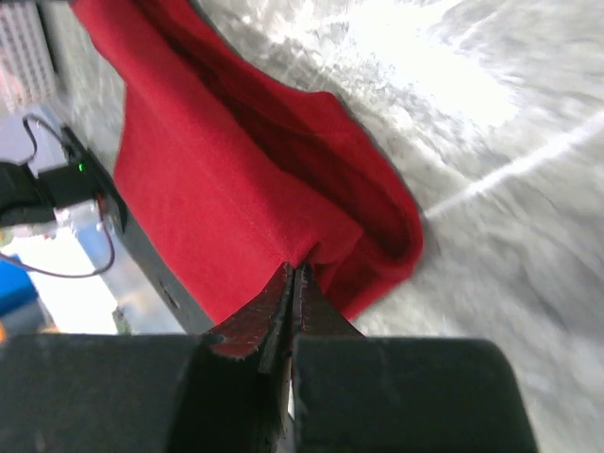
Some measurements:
Which of the point at (394, 139) and the point at (41, 371) is at the greater distance from the camera?
a. the point at (41, 371)
b. the point at (394, 139)
b
What's the depth to the point at (573, 377)?
a. 89mm
b. 216mm
c. 139mm
d. 57mm
c
So how far away from us is the point at (308, 228) in this picture?
a. 343mm
b. 155mm
c. 230mm
b
Camera-wise, the point at (91, 65) or the point at (28, 284), which is closer?
a. the point at (91, 65)
b. the point at (28, 284)
a
Give me the range from the camera to the point at (498, 48).
a. 55mm
b. 240mm
c. 115mm
d. 26mm
c
What is the distance between the point at (308, 228) and the point at (41, 371), measured point to point?
a. 33mm
b. 80mm
c. 125mm
d. 51mm
c
